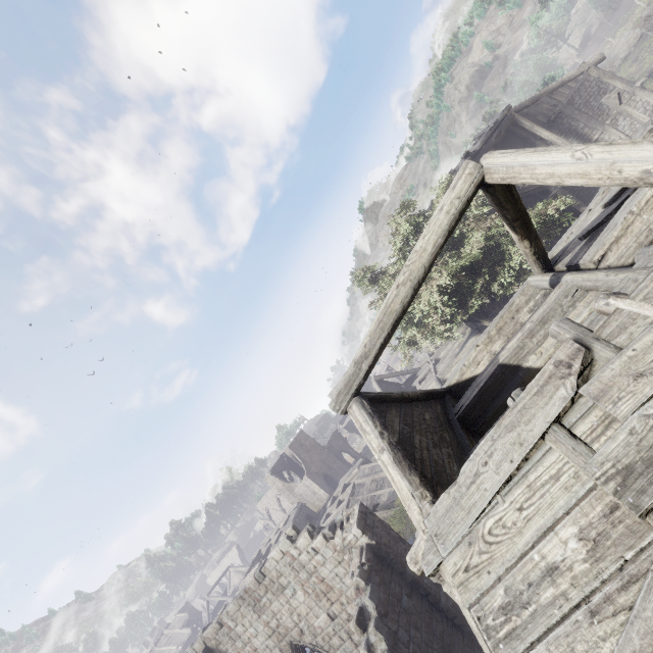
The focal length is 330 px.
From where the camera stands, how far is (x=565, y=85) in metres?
21.1

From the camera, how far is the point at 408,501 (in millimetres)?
4371

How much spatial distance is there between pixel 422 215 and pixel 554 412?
16.8 metres

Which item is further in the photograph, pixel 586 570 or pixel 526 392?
pixel 526 392

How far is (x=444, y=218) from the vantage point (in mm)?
5406

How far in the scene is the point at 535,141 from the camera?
2189 cm

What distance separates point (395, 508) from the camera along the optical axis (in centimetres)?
2475

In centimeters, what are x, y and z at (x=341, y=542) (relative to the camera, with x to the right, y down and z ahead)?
(53, 775, 1172)

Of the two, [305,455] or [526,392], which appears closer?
[526,392]

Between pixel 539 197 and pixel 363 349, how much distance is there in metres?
23.1

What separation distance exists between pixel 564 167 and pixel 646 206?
176 inches

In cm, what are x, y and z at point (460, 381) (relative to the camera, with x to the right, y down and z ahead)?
(421, 171, 1025)

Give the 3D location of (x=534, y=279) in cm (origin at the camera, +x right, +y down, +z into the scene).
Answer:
(576, -132, 906)

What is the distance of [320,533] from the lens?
1234cm

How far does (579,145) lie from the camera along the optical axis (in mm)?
3873

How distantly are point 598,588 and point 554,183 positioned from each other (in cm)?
427

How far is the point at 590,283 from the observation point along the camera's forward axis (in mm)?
6402

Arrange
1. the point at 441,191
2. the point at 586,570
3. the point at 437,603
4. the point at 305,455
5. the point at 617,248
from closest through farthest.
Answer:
the point at 586,570 → the point at 617,248 → the point at 437,603 → the point at 441,191 → the point at 305,455

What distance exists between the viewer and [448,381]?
1056cm

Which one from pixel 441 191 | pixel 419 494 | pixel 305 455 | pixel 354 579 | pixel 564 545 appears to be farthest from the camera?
pixel 305 455

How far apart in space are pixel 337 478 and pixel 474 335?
3034 centimetres

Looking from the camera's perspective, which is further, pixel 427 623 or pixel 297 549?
pixel 297 549

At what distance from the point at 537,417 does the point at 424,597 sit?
11.5 m
